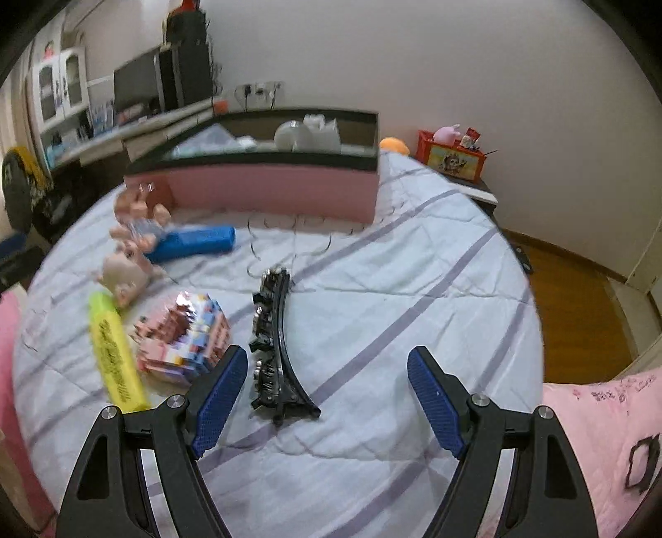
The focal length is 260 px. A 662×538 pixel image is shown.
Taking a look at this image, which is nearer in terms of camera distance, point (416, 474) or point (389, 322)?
point (416, 474)

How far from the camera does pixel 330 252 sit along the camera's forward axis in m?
0.181

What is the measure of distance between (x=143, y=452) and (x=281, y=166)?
0.699ft

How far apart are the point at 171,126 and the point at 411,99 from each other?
1154mm

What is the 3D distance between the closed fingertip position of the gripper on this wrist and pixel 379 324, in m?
0.034

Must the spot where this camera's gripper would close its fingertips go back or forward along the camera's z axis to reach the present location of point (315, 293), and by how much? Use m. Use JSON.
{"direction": "forward", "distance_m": 0.027}

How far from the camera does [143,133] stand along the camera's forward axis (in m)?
0.779

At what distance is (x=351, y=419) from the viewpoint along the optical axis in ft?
0.343

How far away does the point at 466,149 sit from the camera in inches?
38.11

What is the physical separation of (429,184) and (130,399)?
33.4cm

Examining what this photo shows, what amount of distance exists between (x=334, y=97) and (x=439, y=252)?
1283 millimetres

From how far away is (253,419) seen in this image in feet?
0.339

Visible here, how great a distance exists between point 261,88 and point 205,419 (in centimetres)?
150.0

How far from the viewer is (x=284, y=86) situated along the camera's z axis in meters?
1.040

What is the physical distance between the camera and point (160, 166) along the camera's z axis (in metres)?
0.196

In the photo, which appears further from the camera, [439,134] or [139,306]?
[439,134]

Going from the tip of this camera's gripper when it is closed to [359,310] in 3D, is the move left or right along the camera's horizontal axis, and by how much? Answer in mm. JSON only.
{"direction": "right", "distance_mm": 19}

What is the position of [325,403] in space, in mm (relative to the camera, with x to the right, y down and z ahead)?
(0, 56, 110)

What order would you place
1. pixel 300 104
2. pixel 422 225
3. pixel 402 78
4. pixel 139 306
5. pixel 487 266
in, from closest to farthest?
pixel 139 306 → pixel 487 266 → pixel 422 225 → pixel 402 78 → pixel 300 104

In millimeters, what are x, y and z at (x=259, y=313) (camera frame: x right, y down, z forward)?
(-35, 15, 130)

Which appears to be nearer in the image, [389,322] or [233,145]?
[389,322]

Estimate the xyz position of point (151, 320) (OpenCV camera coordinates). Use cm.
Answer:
(-9.4, 1.9, 11.4)

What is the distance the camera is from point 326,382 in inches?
4.63

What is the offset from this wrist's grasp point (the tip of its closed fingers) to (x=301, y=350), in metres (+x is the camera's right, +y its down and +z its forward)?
(-0.013, -0.002, 0.001)

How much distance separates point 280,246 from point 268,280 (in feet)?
0.151

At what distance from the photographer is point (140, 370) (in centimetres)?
10.5

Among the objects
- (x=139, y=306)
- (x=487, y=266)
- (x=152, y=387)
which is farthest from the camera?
(x=487, y=266)
